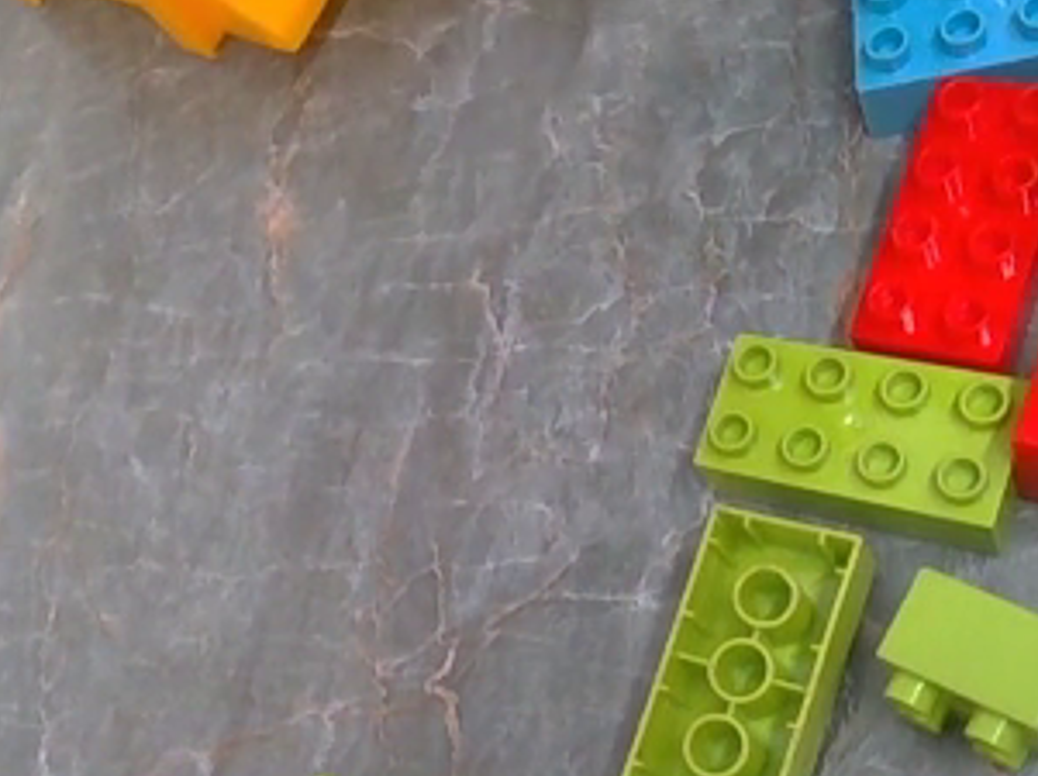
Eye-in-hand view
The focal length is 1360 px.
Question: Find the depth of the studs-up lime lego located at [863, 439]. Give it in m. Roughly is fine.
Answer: about 0.28 meters

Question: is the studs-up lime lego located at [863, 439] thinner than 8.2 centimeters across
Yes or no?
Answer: yes

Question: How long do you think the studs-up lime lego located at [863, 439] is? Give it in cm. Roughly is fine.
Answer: about 6 centimeters

